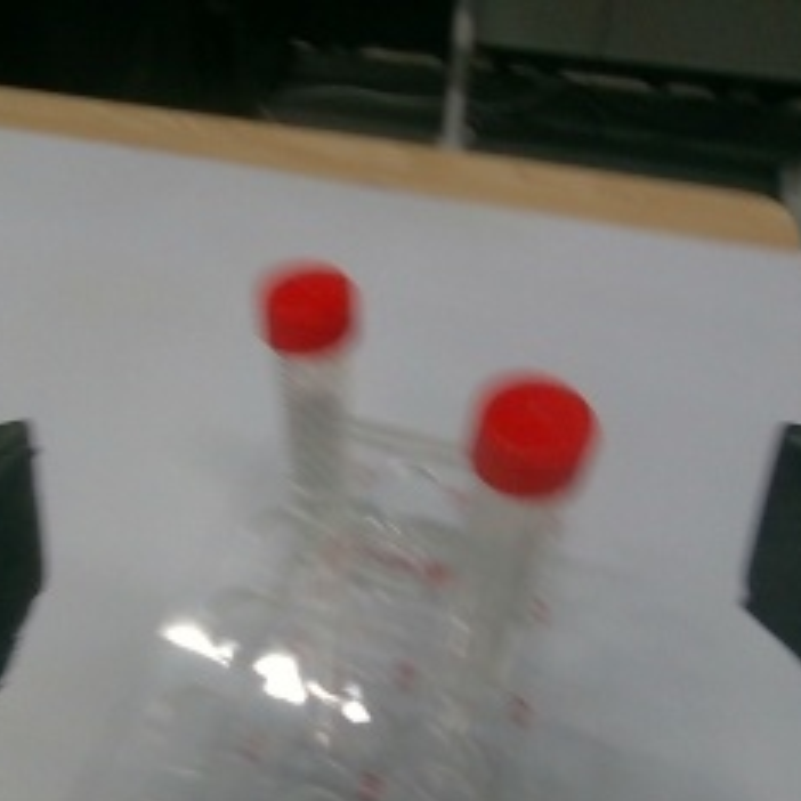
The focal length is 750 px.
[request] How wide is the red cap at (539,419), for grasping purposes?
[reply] approximately 1.9 cm
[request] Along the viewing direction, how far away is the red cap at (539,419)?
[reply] approximately 12.7 cm
